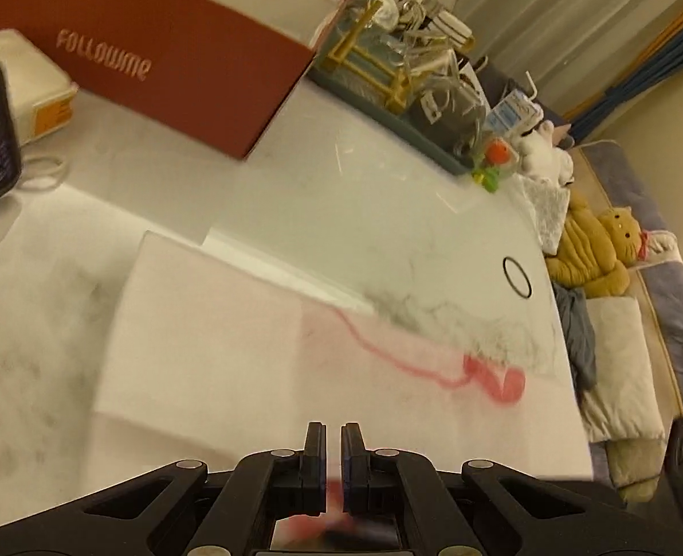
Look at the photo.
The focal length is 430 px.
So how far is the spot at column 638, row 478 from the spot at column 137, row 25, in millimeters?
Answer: Best guess: 1560 millimeters.
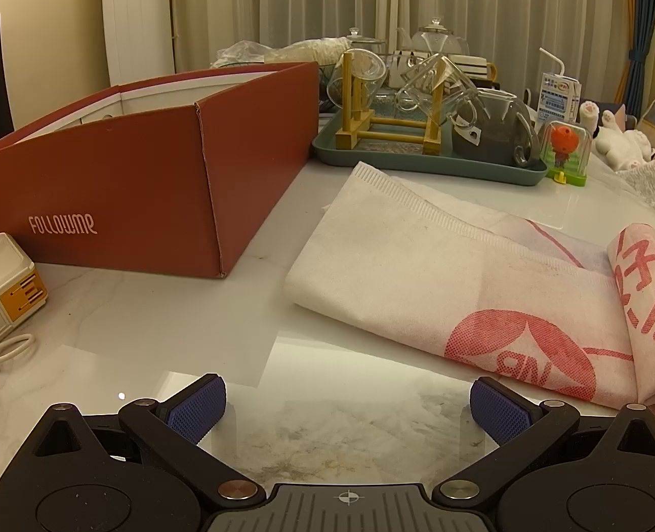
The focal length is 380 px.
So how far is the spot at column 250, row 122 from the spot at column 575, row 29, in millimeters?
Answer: Best guess: 2910 millimeters.
